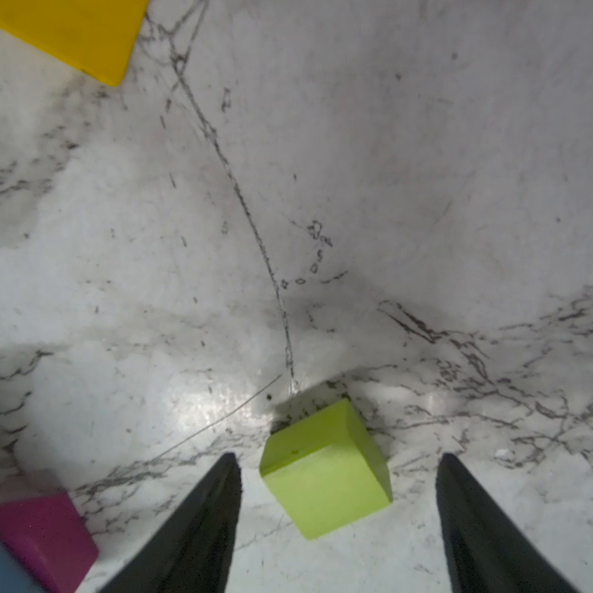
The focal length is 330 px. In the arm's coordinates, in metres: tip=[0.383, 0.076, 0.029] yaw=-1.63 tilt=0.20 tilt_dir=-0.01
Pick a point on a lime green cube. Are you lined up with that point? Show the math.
Lime green cube: pixel (325, 474)
Spot straight below the gripper: (336, 468)
Error right in the picture ≈ -0.003 m
Error up in the picture ≈ -0.002 m
Picture right, in the arm's axes = (cos(yaw), sin(yaw)) = (cos(-1.63), sin(-1.63)) = (-0.059, -0.998)
Picture up, in the arm's axes = (-sin(yaw), cos(yaw)) = (0.998, -0.059)
Move = error right × picture right + error up × picture up = -0.003 × (-0.059, -0.998) + (-0.002) × (0.998, -0.059) = (-0.002, 0.003) m
Target = tip + move = (0.383, 0.076) + (-0.002, 0.003) = (0.381, 0.079) m
Distance to move = √((-0.002)² + 0.003²) = 0.004 m
Lined up (within 0.02 m)? 0.004 < 0.02, so yes
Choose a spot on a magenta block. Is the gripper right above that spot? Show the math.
Magenta block: pixel (39, 528)
Spot straight below the gripper: (336, 468)
Error right in the picture ≈ -0.099 m
Error up in the picture ≈ -0.028 m
Picture right, in the arm's axes = (cos(yaw), sin(yaw)) = (cos(-1.63), sin(-1.63)) = (-0.059, -0.998)
Picture up, in the arm's axes = (-sin(yaw), cos(yaw)) = (0.998, -0.059)
Move = error right × picture right + error up × picture up = -0.099 × (-0.059, -0.998) + (-0.028) × (0.998, -0.059) = (-0.022, 0.100) m
Target = tip + move = (0.383, 0.076) + (-0.022, 0.100) = (0.361, 0.176) m
Distance to move = √((-0.022)² + 0.100²) = 0.102 m
Lined up (within 0.02 m)? 0.102 ≥ 0.02, so no
